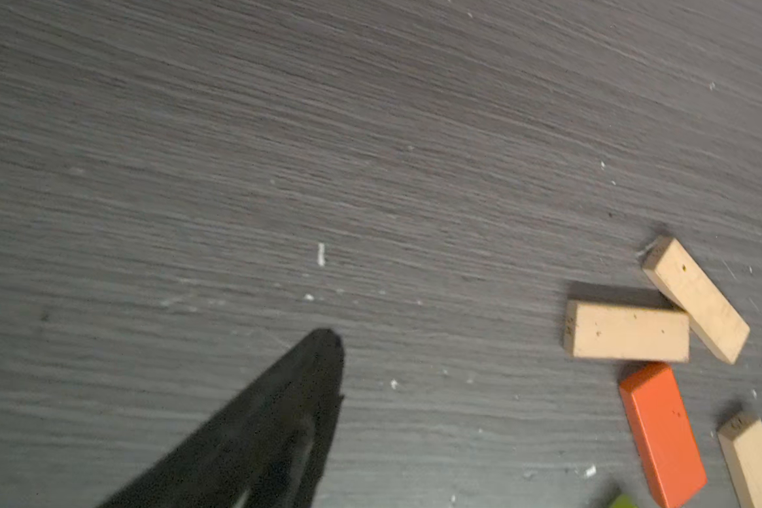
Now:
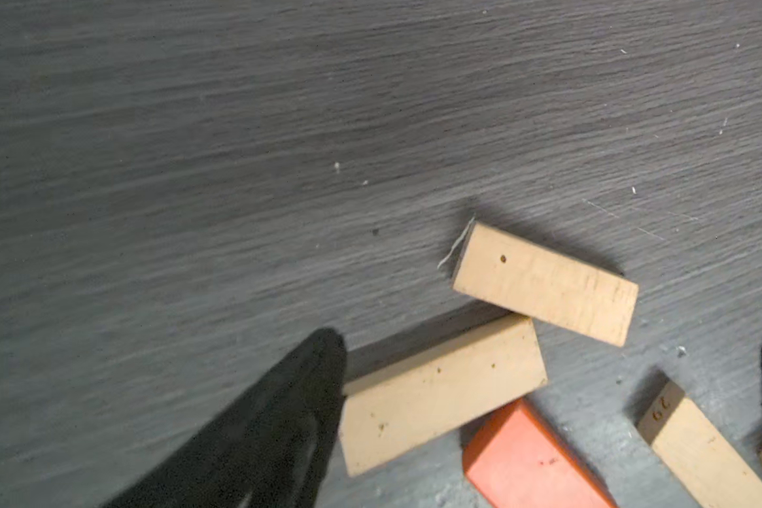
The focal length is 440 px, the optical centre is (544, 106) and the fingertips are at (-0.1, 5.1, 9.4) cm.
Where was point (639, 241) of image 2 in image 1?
[746, 304]
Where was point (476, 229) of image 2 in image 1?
[674, 241]
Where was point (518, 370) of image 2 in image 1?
[674, 342]
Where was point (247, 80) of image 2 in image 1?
[574, 92]
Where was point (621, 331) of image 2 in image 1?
[734, 353]
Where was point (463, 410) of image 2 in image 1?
[641, 350]
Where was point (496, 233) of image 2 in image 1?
[683, 249]
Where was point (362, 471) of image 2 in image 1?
[580, 355]
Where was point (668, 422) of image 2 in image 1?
[742, 433]
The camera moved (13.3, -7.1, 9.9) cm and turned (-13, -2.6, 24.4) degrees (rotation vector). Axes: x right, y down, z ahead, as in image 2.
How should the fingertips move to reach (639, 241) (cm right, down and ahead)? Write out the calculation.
In image 1: (746, 304)
Lens distortion: small
Without the rotation = (746, 304) rotated by (13, 2.6, -24.4) degrees = (802, 100)
Shift in x = 802 − 639 = 163 px
Pixels from centre = 802 − 544 = 258 px
Depth = (focal length × move right − pixels from centre × move ahead) / shift = (440 × 13.3 − 258 × 9.9) / 163 = (5852 − 2554.2) / 163 = 3297.8 / 163 = 20.2 cm
Right of the camera ≈ 4.4 cm
Down from the camera ≈ 5.8 cm
Offset = (right, down, depth) − fingertips = (4.4, 5.8, 20.2) − (-0.1, 5.1, 9.4) = (4.5, 0.7, 10.8) cm
If I closed now, would that point be between the fingertips? no
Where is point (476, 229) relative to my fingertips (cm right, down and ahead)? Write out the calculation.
In image 1: (674, 241)
Lens distortion: small
Without the rotation = (674, 241) rotated by (13, 2.6, -24.4) degrees = (715, 73)
Shift in x = 715 − 476 = 239 px
Pixels from centre = 715 − 544 = 171 px
Depth = (focal length × move right − pixels from centre × move ahead) / shift = (440 × 13.3 − 171 × 9.9) / 239 = (5852 − 1692.9) / 239 = 4159.1 / 239 = 17.4 cm
Right of the camera ≈ -2.7 cm
Down from the camera ≈ 4.6 cm
Offset = (right, down, depth) − fingertips = (-2.7, 4.6, 17.4) − (-0.1, 5.1, 9.4) = (-2.6, -0.5, 8.0) cm
If I closed now, would that point be between the fingertips? no
